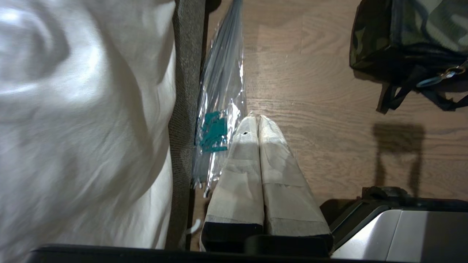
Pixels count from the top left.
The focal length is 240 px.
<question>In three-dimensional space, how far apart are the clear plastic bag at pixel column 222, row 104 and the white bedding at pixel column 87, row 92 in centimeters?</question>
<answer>approximately 43.9 centimetres</answer>
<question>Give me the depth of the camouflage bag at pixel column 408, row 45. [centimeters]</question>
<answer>approximately 46.5 centimetres</answer>
